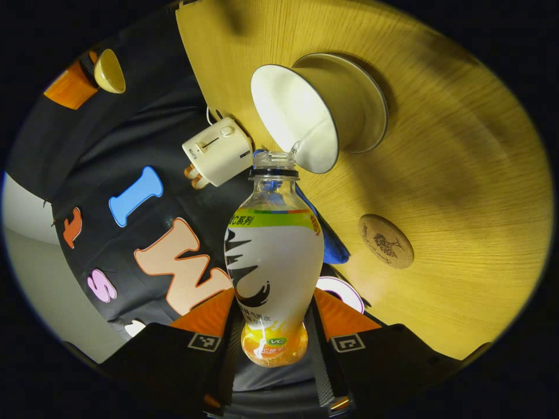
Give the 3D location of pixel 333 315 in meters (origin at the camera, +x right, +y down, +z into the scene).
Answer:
(0.032, 0.071, 0.090)

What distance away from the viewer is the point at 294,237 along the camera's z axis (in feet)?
0.295

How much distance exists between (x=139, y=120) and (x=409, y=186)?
90.4 centimetres

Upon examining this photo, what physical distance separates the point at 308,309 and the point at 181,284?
724mm

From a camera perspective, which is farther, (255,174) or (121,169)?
(121,169)

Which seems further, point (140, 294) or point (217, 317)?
point (140, 294)

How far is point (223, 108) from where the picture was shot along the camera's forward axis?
46.2cm

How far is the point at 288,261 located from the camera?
88 millimetres

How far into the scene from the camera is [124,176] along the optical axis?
58.0 centimetres

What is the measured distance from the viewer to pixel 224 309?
9.4 centimetres

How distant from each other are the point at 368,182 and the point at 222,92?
44.5 centimetres

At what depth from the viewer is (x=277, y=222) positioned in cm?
9.1

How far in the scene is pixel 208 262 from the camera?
66.8 cm

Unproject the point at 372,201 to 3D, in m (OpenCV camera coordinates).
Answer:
(0.110, -0.011, 0.200)

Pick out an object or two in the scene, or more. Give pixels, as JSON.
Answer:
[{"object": "teacup", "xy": [311, 113]}, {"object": "round coaster", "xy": [385, 241]}, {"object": "water bottle", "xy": [274, 267]}, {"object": "wooden tabletop", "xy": [456, 175]}]

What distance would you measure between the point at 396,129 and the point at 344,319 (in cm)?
14.9

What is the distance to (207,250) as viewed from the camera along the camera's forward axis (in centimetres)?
69.8
